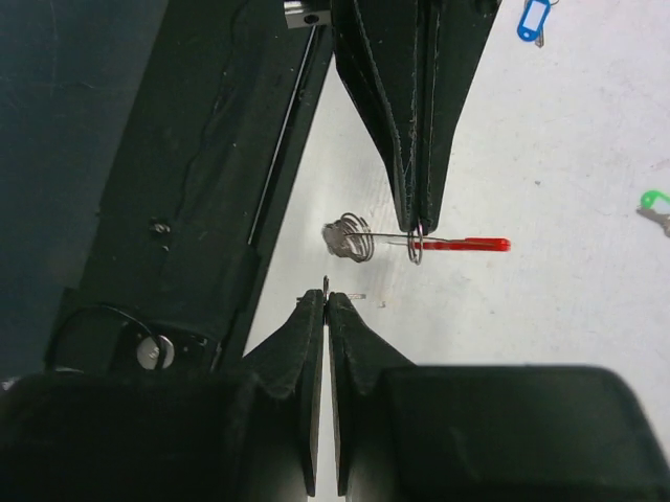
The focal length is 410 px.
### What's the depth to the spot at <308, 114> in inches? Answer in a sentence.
The estimated depth of the spot at <308, 114> from the camera is 15.0 in.

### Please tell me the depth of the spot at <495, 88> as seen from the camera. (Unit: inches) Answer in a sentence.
The scene depth at the spot at <495, 88> is 15.6 in.

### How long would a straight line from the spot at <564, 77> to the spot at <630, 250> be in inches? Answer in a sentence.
The 3D distance between the spot at <564, 77> and the spot at <630, 250> comes to 7.1 in.

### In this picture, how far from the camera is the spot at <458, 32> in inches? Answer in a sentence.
The spot at <458, 32> lies at roughly 4.4 in from the camera.

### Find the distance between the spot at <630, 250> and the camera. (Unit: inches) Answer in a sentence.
The spot at <630, 250> is at a depth of 15.4 in.

